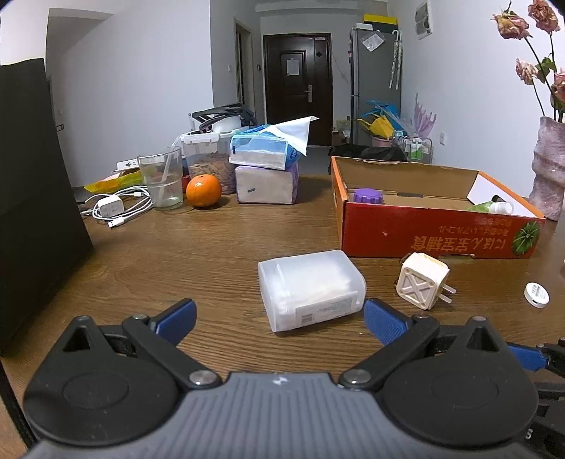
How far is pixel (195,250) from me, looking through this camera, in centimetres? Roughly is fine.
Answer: 33 cm
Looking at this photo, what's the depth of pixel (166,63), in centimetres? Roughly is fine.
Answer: 216 cm
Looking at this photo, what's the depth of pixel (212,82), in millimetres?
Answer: 2279 mm
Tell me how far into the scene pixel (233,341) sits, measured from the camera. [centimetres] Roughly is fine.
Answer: 21 cm
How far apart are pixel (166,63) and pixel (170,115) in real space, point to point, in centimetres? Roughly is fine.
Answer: 60 cm
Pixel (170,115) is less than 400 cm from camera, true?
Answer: Yes
